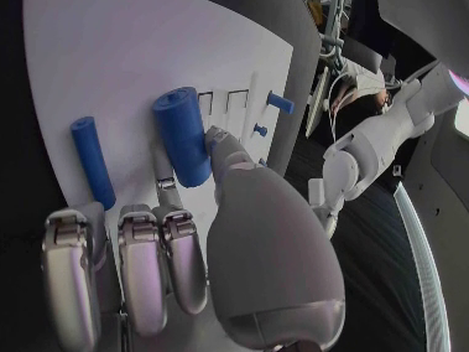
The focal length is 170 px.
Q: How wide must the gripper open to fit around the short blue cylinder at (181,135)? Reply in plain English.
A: A gripper closing on the short blue cylinder at (181,135) needs an opening of about 3.2 cm.
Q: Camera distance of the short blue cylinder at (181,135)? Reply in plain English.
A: The short blue cylinder at (181,135) lies at roughly 11.6 cm from the camera.
